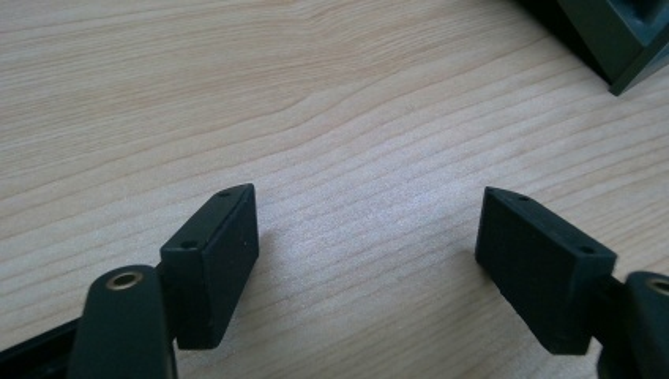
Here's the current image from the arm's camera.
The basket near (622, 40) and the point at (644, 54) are 0.4 inches apart.
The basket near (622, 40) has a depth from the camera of 5.2 inches.
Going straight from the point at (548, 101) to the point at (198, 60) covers 5.9 inches.
